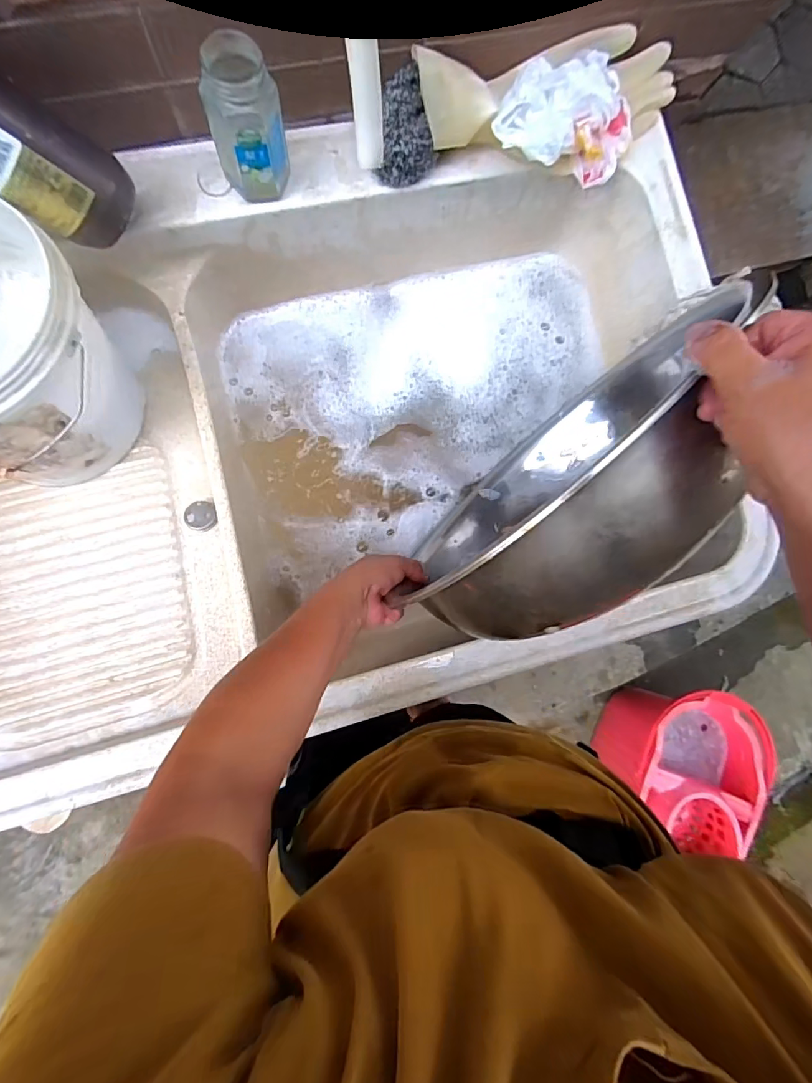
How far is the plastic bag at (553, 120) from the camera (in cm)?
50.0
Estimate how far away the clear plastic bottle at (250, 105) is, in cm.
43.4
